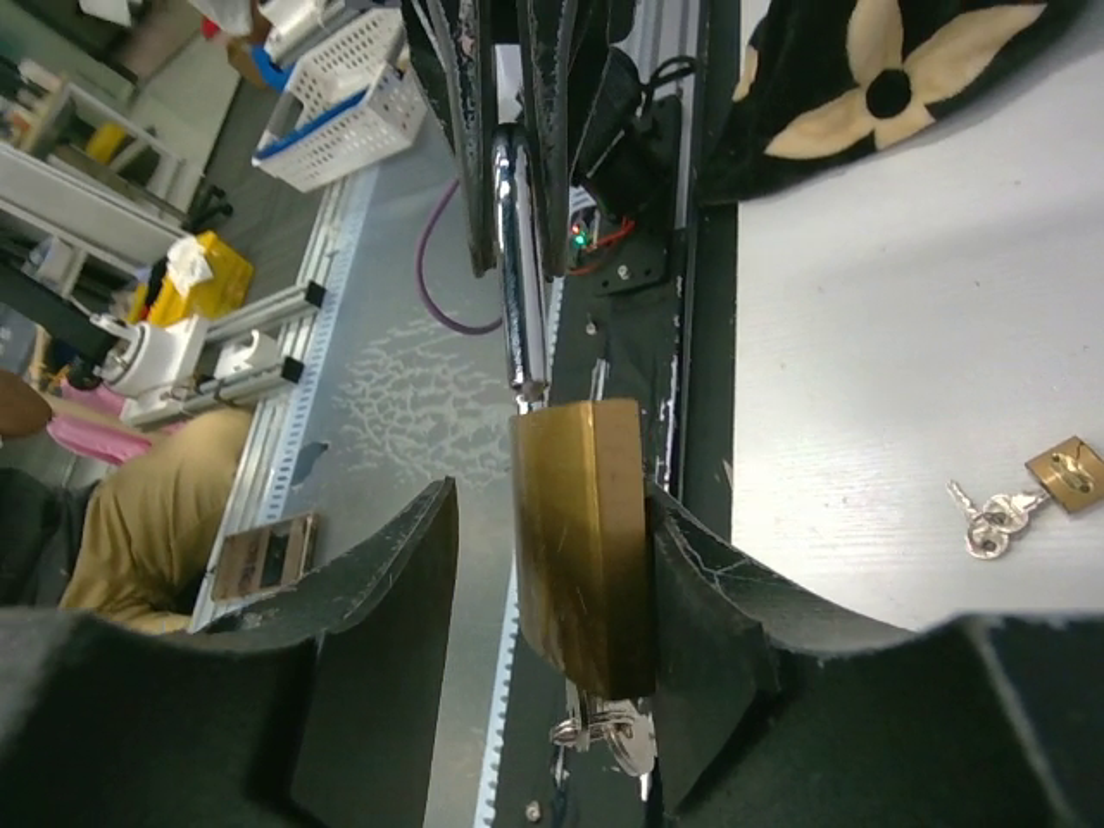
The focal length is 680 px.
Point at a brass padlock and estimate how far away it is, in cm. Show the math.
Position in the image: (583, 561)
Edge pixels: (576, 404), (589, 691)
Size in the image = sqrt((589 - 576)**2 + (691 - 404)**2) = 287 px
True size ~ 5.0 cm
Distance from the camera = focal length * true size / size in the image = 680 * 5.0 / 287 = 11.8 cm
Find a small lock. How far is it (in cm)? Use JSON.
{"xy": [1066, 470], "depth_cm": 32.2}
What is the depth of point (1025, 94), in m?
0.416
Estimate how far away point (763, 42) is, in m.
0.475
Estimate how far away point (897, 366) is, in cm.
40.1
